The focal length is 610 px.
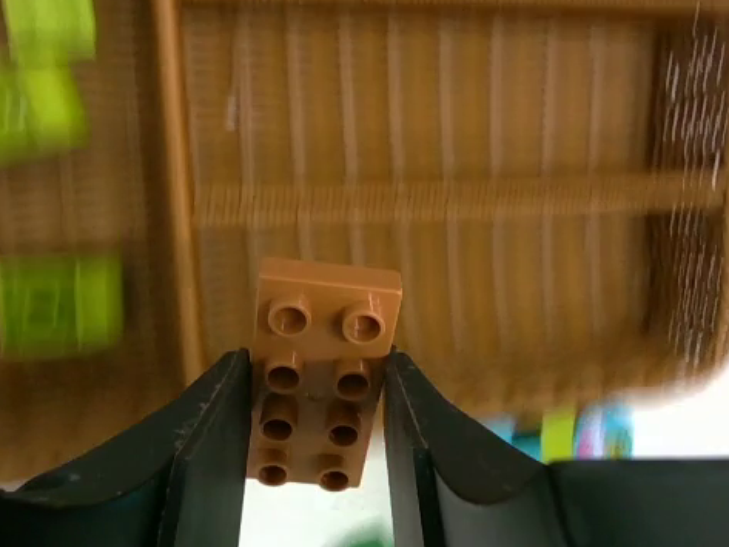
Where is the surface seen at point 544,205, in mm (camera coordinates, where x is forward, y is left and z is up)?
(270, -80, 30)

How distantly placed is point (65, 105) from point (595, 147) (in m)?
0.262

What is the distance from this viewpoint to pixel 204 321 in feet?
0.939

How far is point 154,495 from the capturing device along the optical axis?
68 mm

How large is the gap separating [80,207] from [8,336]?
2.50 inches

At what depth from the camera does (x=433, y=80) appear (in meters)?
0.299

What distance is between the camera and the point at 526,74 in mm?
312

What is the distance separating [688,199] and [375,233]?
0.150 metres

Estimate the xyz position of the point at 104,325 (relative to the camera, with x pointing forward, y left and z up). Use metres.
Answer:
(0.254, 0.112, -0.022)

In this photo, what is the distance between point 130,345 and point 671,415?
1.071 ft

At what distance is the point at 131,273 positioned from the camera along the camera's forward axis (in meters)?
0.275

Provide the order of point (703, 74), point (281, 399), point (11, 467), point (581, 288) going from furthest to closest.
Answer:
point (581, 288), point (703, 74), point (11, 467), point (281, 399)

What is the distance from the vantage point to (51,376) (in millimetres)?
272

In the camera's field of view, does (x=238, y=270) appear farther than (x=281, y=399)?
Yes

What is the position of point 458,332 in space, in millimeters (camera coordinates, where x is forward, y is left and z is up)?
(326, -50, -32)

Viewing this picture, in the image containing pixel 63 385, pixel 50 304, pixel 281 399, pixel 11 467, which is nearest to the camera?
pixel 281 399

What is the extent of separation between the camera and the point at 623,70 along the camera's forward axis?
0.327 metres

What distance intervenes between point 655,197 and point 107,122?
0.252m

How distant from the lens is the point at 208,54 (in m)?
0.270

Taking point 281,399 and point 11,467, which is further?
point 11,467

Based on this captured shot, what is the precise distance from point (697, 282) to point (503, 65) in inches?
5.96

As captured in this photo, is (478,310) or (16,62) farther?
(478,310)

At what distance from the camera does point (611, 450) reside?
1.101ft
